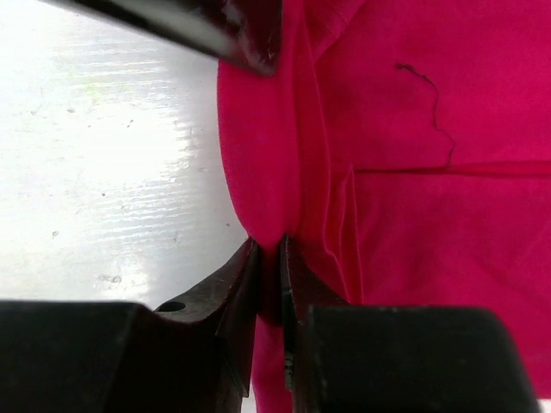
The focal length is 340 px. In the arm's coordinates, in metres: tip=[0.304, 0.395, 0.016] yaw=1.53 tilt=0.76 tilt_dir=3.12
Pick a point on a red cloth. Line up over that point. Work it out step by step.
Red cloth: pixel (393, 146)
Spot straight below the gripper: (270, 246)
Offset right in the image ≈ 0.053 m
Offset up in the image ≈ 0.044 m
Image right, in the arm's axes = (cos(yaw), sin(yaw)) = (cos(1.53), sin(1.53)) = (0.041, 0.999)
Image up, in the arm's axes = (-sin(yaw), cos(yaw)) = (-0.999, 0.041)
Move = offset right * image right + offset up * image up = 0.053 * (0.041, 0.999) + 0.044 * (-0.999, 0.041) = (-0.042, 0.055) m
Goal = tip + move = (0.304, 0.395) + (-0.042, 0.055) = (0.262, 0.450) m
Distance to move = sqrt((-0.042)^2 + 0.055^2) = 0.069 m
Already lined up (within 0.02 m)? 0.069 >= 0.02, so no
